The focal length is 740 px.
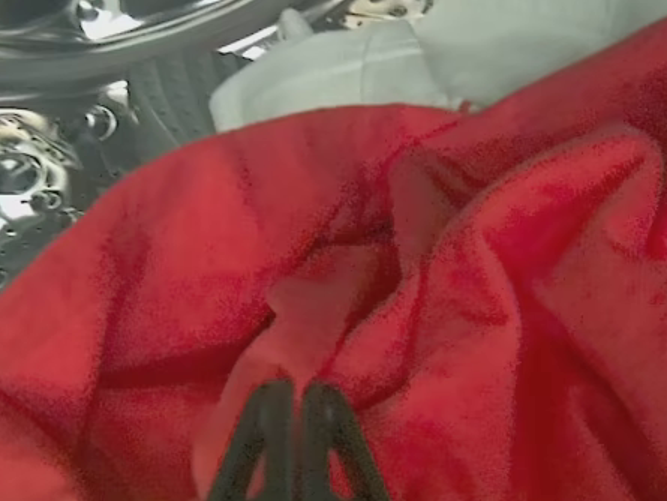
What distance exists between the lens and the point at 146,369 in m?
0.12

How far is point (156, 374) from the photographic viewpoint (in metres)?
0.12

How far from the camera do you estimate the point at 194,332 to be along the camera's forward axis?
12.6 centimetres

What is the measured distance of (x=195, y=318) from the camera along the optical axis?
0.13 meters

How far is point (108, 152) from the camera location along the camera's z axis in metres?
0.30

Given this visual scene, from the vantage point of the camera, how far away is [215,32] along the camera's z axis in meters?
0.33
